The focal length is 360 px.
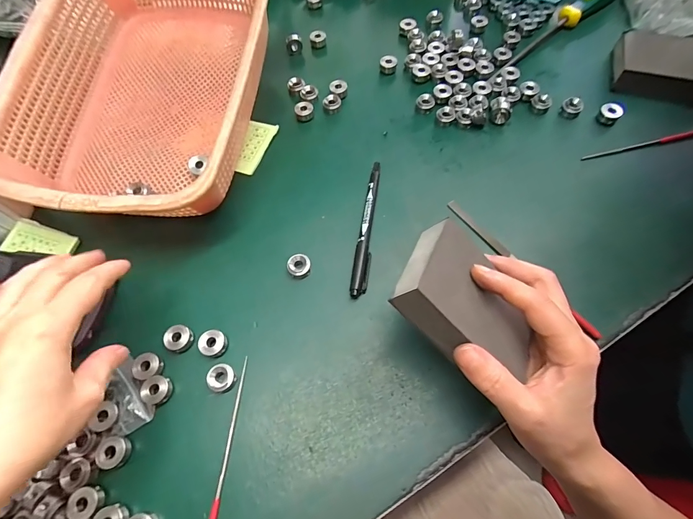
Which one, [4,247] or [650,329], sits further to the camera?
[650,329]

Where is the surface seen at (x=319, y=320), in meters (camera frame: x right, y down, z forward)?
(-0.022, 0.049, 0.292)

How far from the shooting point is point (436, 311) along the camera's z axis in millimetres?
196

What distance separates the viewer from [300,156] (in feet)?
1.197

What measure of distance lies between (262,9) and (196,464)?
0.367m

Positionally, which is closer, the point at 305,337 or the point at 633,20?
the point at 305,337

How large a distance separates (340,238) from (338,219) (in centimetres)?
2.0

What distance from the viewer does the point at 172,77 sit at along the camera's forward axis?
39.2cm

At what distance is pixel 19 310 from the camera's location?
19.4cm

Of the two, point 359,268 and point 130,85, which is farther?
point 130,85

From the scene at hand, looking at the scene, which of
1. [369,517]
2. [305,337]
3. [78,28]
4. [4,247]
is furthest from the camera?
[78,28]

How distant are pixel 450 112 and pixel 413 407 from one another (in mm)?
285

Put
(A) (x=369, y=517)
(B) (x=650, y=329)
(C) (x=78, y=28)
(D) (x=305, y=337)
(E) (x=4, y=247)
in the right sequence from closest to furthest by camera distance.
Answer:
(A) (x=369, y=517) < (D) (x=305, y=337) < (E) (x=4, y=247) < (C) (x=78, y=28) < (B) (x=650, y=329)

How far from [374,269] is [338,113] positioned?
19.0 centimetres

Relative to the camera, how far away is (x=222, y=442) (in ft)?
0.837

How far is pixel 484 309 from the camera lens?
0.221 metres

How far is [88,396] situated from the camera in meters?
0.198

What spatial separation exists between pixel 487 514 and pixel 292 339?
312 mm

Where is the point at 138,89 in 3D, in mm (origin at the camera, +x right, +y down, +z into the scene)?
(-225, -184, 391)

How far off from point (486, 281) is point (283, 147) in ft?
0.827

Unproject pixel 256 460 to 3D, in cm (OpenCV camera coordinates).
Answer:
(-6.2, 13.9, 24.8)

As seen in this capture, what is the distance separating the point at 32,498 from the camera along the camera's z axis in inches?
9.06

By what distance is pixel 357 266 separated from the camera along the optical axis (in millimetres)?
302
